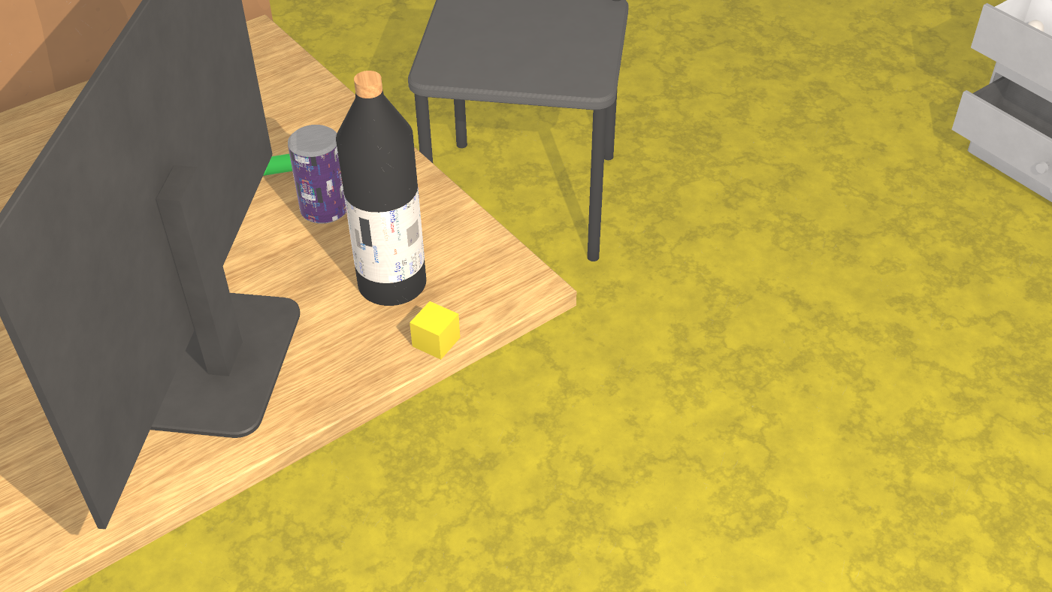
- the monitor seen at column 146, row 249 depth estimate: 1.19 metres
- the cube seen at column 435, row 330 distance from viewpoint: 1.40 metres
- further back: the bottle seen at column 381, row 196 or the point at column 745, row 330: the point at column 745, row 330
